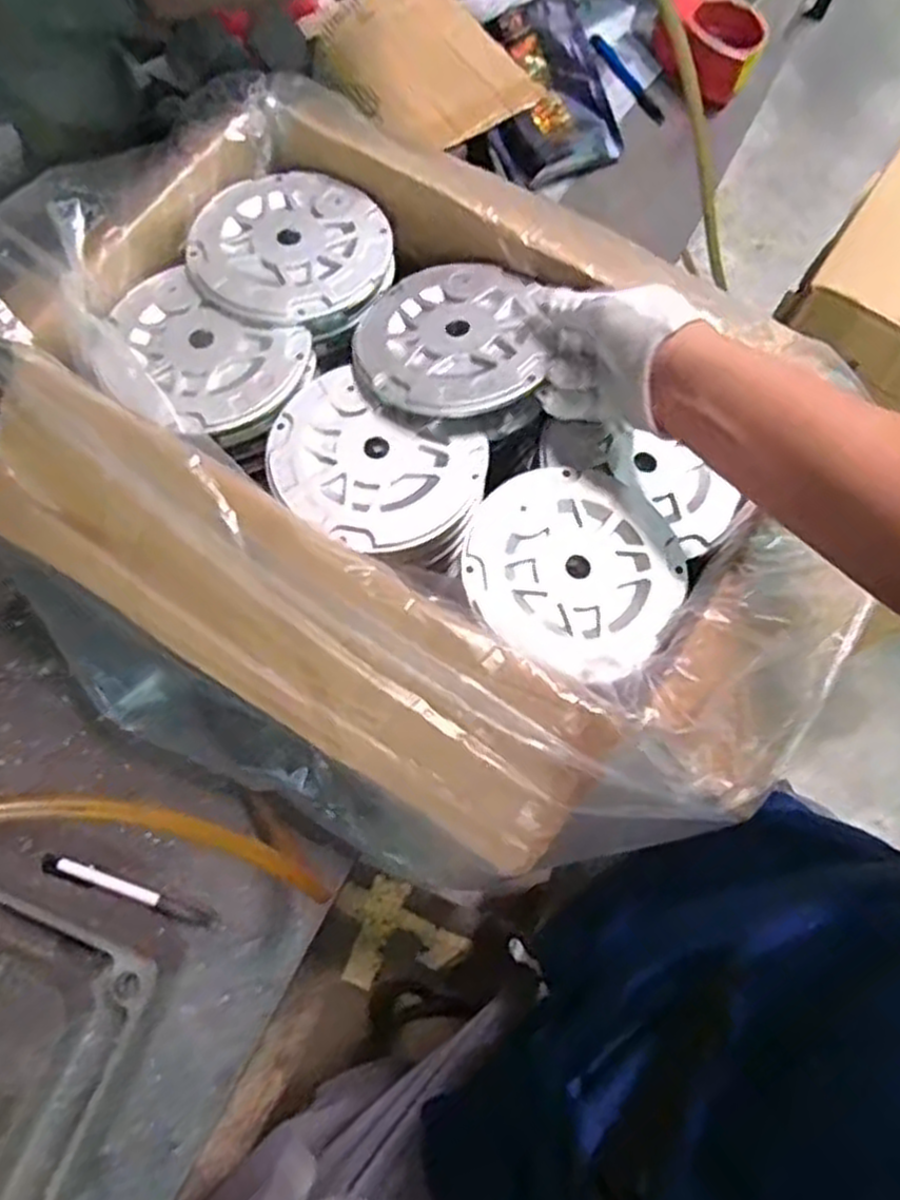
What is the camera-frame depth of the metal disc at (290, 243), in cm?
54.7
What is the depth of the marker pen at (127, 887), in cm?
59.1
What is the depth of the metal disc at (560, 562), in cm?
48.9
